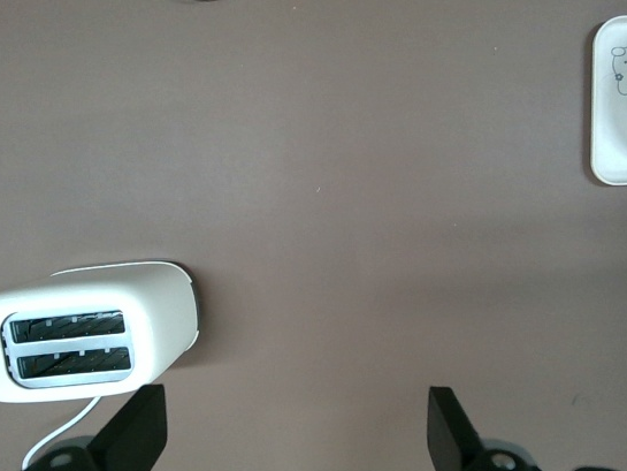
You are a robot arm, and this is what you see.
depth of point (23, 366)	502 mm
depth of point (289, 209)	634 mm
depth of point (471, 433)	116 mm
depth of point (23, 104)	637 mm
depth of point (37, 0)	625 mm
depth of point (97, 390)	499 mm
